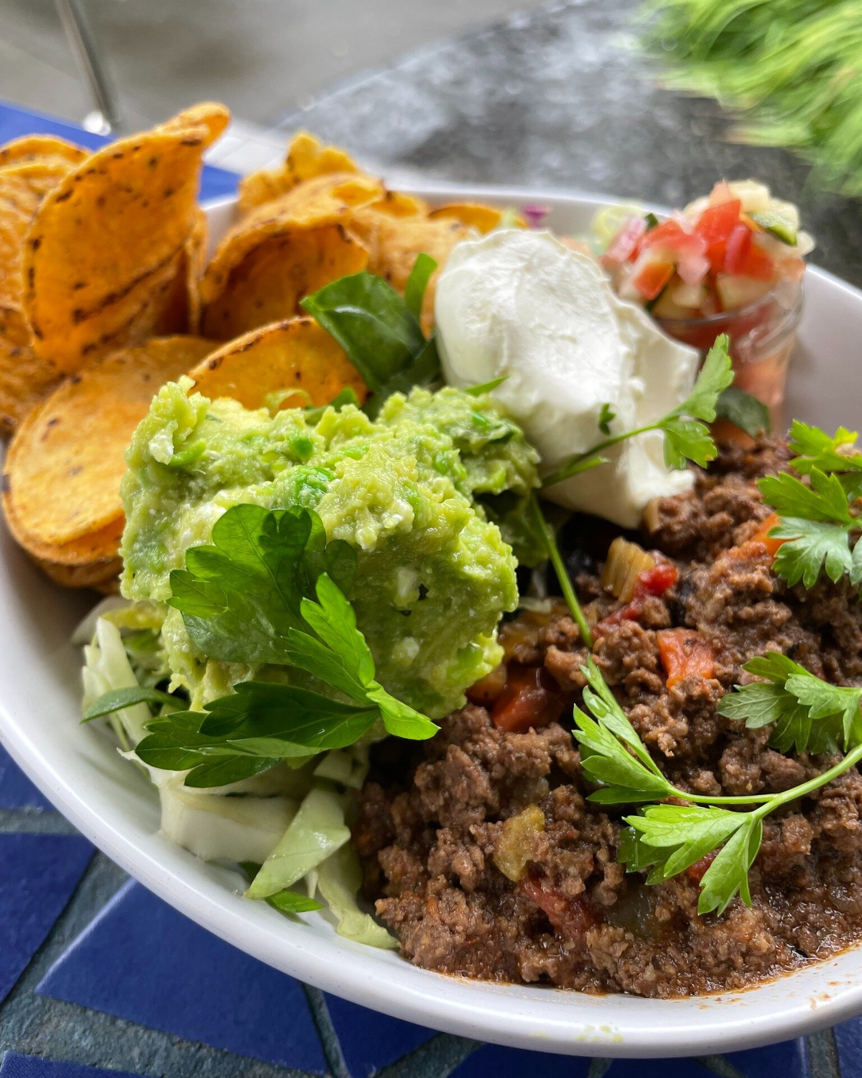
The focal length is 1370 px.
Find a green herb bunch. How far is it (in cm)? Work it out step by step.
Location: (271, 627)
Edges: (239, 780), (297, 511)
Size in pixels = sqrt((297 - 239)^2 + (780 - 511)^2) = 275 px
Physical size ≈ 5.3 cm
Distance from the camera = focal length * physical size / size in pixels = 1370 * 5.3 / 275 = 26.4 cm
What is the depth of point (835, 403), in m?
0.383
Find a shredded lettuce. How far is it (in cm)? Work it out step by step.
Location: (256, 804)
Edges: (78, 630), (394, 940)
Size in pixels = sqrt((394 - 78)^2 + (940 - 630)^2) = 443 px
Physical size ≈ 9.5 cm
Distance from the camera = focal length * physical size / size in pixels = 1370 * 9.5 / 443 = 29.4 cm
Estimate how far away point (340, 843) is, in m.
0.291
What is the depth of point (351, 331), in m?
0.338
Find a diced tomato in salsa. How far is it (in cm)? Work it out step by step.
Location: (527, 700)
Edges: (497, 727), (552, 678)
Size in pixels = sqrt((552 - 497)^2 + (727 - 678)^2) = 74 px
Physical size ≈ 1.6 cm
Distance from the camera = focal length * physical size / size in pixels = 1370 * 1.6 / 74 = 29.6 cm
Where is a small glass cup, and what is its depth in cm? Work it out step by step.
Location: (752, 341)
Edges: (656, 318), (790, 355)
Size in pixels = sqrt((790 - 656)^2 + (355 - 318)^2) = 139 px
Physical size ≈ 3.8 cm
Distance from the camera = focal length * physical size / size in pixels = 1370 * 3.8 / 139 = 37.5 cm
